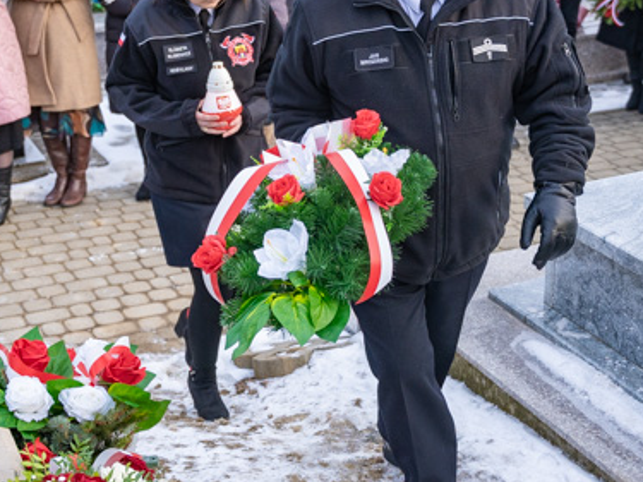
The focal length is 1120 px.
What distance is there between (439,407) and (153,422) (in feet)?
2.64

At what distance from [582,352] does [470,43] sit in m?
1.56

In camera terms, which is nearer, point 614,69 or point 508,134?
point 508,134

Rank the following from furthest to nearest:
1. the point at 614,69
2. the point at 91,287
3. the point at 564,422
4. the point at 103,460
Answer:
the point at 614,69, the point at 91,287, the point at 564,422, the point at 103,460

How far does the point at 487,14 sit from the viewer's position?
10.0 feet

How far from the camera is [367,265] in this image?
2793 mm

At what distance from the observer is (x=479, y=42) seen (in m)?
3.05

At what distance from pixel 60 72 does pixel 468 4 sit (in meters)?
4.01

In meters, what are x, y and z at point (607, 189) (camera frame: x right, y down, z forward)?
(1.15, -0.21, 4.49)

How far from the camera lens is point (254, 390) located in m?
4.46

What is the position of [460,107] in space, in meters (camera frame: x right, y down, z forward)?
(0.38, -0.37, 3.05)

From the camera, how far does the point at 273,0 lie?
21.5 feet

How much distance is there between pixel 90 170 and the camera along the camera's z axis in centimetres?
738

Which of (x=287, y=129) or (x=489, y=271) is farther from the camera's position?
(x=489, y=271)

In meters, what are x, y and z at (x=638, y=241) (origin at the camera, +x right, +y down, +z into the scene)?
(1.13, 0.00, 3.99)

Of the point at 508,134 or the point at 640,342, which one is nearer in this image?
the point at 508,134

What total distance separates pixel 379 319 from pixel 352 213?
429mm

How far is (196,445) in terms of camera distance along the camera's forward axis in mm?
4013

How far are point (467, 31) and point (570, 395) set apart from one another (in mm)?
1484

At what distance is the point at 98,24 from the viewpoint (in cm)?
1001

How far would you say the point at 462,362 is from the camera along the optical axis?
4.18 m

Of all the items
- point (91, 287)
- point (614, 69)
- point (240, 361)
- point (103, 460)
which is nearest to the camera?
point (103, 460)

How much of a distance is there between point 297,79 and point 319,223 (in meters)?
0.59
